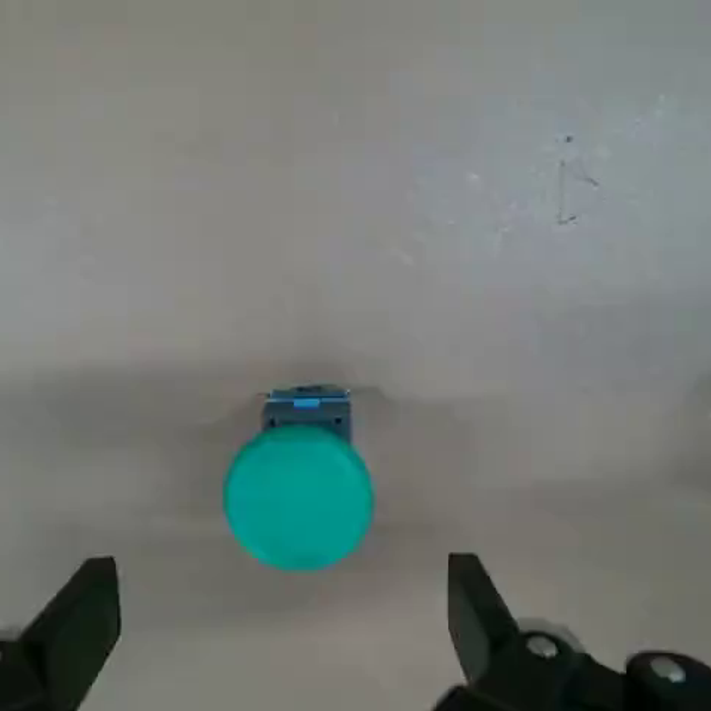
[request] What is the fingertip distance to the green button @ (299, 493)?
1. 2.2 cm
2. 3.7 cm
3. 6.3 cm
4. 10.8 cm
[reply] 1. 2.2 cm
